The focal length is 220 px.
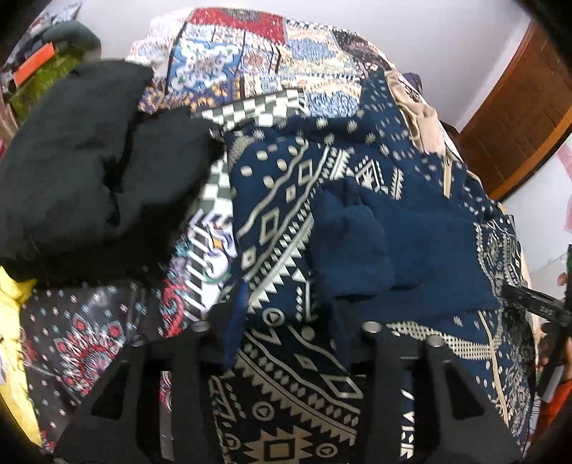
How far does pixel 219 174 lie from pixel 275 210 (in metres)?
0.07

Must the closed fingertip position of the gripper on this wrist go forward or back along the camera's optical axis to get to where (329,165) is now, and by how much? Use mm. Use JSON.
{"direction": "forward", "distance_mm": 50}

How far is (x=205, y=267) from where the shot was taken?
137mm

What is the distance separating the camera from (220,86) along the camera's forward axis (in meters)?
0.25

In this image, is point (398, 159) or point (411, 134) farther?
point (411, 134)

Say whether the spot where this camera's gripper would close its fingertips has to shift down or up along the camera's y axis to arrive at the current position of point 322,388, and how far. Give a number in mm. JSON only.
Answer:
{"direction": "down", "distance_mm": 50}

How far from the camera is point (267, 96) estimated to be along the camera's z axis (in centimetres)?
24.4

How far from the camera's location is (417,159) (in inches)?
9.31

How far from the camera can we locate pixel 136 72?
0.485ft

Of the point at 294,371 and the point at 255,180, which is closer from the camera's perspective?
the point at 294,371

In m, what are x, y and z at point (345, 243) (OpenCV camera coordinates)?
(0.037, 0.008, 0.133)

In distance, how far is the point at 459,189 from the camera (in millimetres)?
225

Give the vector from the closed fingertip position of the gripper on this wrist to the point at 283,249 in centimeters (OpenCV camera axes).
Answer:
(-0.2, -2.3, 0.8)

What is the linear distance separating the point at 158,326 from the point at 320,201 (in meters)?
0.15

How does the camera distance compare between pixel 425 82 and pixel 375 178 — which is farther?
pixel 425 82

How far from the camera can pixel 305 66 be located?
0.36m

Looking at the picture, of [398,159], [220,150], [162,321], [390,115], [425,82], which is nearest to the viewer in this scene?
[162,321]

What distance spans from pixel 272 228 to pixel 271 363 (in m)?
0.08

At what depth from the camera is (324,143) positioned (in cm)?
19.6

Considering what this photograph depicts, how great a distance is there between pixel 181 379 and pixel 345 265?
10.6 cm

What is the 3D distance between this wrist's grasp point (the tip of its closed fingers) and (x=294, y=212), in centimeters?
5.3

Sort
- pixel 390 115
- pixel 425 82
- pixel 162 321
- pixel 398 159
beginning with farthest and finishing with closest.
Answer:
1. pixel 425 82
2. pixel 390 115
3. pixel 398 159
4. pixel 162 321

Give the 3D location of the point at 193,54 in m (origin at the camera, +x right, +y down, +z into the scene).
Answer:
(-0.167, -0.318, 0.272)

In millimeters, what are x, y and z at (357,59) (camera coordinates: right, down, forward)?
(162, -389, 367)

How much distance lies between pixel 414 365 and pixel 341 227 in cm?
9.4

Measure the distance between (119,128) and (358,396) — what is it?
25.5 cm

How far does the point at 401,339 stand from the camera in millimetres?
67
